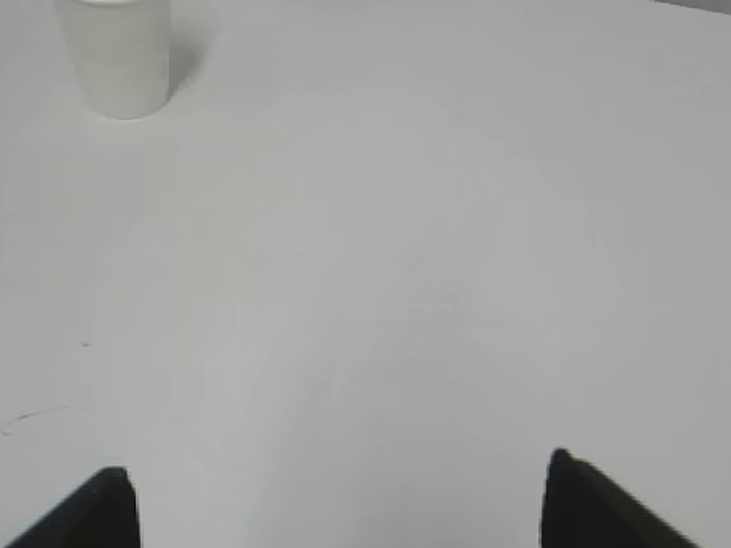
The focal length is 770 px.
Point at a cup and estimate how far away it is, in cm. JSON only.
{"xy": [117, 56], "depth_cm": 44.8}
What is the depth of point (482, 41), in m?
0.59
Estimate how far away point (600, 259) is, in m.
0.47
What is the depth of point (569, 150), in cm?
52.4
